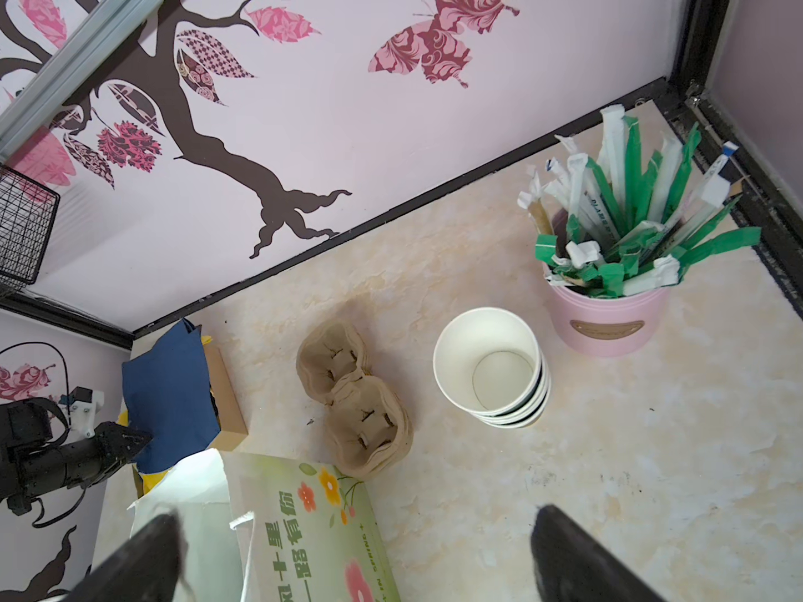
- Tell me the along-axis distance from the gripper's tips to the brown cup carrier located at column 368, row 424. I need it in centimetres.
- approximately 32.7 centimetres
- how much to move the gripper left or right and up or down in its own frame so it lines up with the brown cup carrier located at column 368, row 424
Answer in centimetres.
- right by 2.3 centimetres, down by 26.2 centimetres
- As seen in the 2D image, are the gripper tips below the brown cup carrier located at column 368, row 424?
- yes
